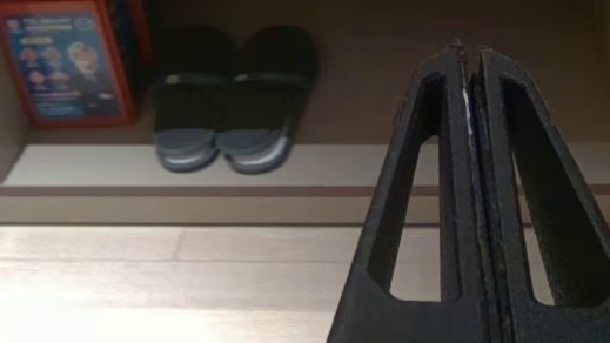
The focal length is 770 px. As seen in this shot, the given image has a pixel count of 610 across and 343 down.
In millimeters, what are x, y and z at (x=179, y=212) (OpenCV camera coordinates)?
(-155, 49, 1000)

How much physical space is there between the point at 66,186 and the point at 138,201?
88 millimetres

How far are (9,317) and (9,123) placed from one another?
0.240 m

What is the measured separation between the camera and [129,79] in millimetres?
1035

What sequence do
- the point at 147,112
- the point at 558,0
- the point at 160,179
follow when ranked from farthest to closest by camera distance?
the point at 558,0 → the point at 147,112 → the point at 160,179

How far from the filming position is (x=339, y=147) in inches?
38.80

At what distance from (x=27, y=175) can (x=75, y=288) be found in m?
0.161

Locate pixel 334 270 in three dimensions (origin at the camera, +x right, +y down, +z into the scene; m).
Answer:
(0.038, 0.118, 0.935)

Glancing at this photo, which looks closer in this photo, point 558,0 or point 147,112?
point 147,112

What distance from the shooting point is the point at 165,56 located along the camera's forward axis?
1097 mm

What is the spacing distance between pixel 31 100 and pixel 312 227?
0.401 m

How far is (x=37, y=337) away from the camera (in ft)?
3.032

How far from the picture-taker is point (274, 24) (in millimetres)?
1184

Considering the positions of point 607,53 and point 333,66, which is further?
point 333,66

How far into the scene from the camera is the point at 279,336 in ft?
2.902

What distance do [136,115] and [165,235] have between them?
17.0cm

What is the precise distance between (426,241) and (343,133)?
0.180 meters

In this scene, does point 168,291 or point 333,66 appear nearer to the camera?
point 168,291

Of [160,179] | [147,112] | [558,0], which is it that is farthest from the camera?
[558,0]

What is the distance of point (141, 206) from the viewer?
100.0 cm

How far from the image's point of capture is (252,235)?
988mm

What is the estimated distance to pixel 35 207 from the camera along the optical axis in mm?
1025

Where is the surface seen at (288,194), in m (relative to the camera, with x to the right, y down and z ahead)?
(-0.018, 0.027, 0.957)
